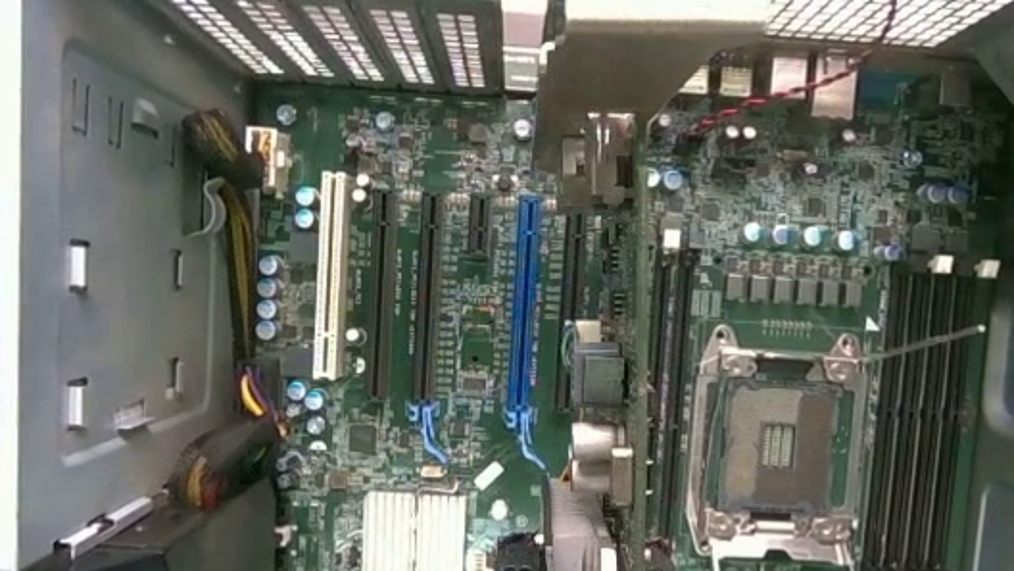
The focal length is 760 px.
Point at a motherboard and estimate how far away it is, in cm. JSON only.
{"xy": [438, 295], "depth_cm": 32.5}
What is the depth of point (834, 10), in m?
0.25
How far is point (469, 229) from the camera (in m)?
0.32
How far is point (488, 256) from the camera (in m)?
0.32
